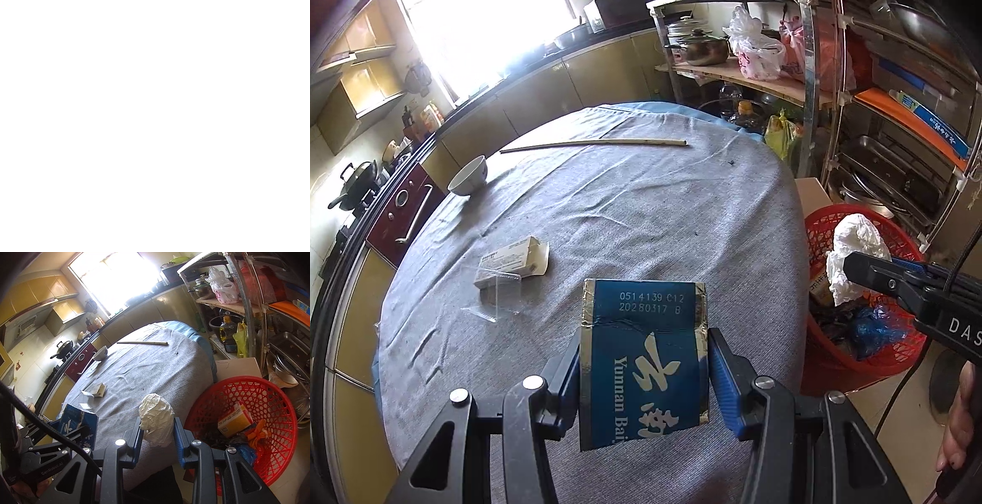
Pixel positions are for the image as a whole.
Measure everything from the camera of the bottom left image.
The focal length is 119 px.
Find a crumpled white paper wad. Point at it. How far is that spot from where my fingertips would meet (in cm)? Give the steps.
Where the fingertips would meet: pixel (158, 421), depth ~ 12.9 cm
Crumpled white paper wad: pixel (156, 418), depth ~ 10.4 cm
Forward = object depth - fingertip depth = 10.4 - 12.9 = -2.5 cm
Right of the fingertips ~ -0.2 cm
Down from the fingertips ~ -1.0 cm
Distance = sqrt(forward**2 + right**2 + down**2) = sqrt((-2.5)**2 + (-0.2)**2 + (-1.0)**2) = 2.7 cm
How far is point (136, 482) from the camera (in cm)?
15.8
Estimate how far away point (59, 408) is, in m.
0.667
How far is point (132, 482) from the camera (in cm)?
15.6
